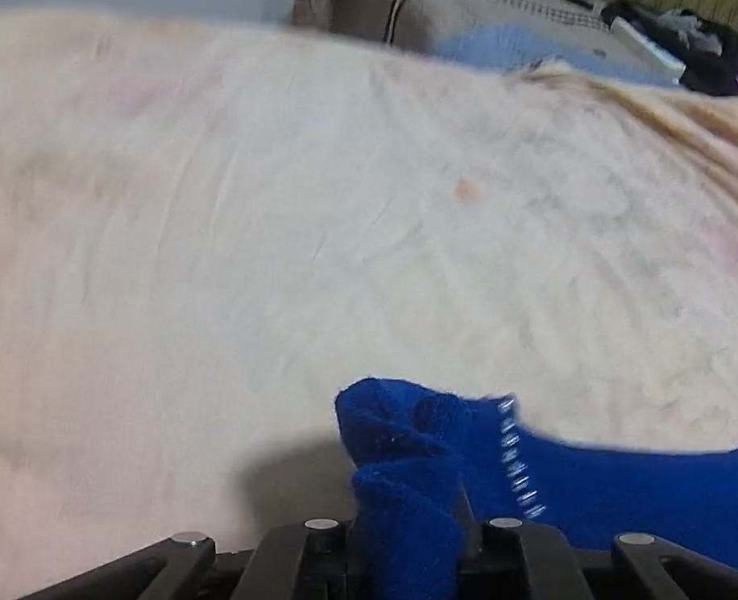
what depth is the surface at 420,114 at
42.1 centimetres

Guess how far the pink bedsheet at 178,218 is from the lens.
28.1 centimetres

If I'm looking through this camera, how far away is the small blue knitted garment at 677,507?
22.9 centimetres

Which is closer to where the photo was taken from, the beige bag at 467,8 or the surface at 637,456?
the surface at 637,456

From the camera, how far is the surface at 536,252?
33.7 centimetres

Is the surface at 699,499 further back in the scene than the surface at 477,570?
yes

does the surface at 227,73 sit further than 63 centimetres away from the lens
no

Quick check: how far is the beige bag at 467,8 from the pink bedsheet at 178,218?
69.2 centimetres

